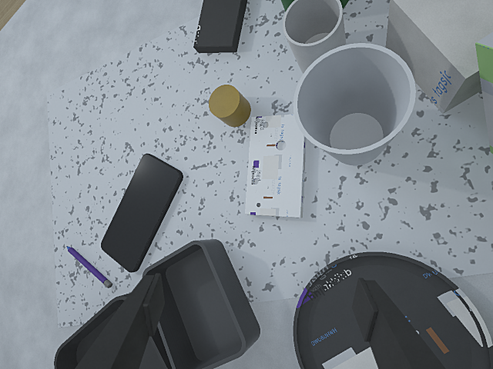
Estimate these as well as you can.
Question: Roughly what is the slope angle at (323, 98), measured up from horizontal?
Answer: 83 degrees

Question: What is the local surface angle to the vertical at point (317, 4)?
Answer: 0 degrees

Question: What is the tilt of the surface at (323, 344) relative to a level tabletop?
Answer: 0 degrees

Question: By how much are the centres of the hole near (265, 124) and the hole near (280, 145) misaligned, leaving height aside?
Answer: 0.03 metres

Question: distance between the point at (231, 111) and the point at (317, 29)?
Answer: 0.12 metres

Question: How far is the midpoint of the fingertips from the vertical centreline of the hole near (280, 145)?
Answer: 0.12 metres

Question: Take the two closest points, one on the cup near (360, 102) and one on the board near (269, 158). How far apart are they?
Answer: 0.02 metres

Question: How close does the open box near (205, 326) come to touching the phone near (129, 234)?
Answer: 0.03 metres

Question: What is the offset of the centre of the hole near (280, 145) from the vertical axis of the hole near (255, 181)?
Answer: 0.05 metres

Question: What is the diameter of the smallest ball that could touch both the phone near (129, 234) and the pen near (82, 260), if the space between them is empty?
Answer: 0.03 metres

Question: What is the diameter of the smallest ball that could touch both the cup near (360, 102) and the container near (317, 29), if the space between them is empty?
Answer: 0.04 metres

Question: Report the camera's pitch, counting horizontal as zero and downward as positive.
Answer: 67 degrees

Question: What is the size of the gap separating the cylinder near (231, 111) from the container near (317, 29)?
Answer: 0.07 metres

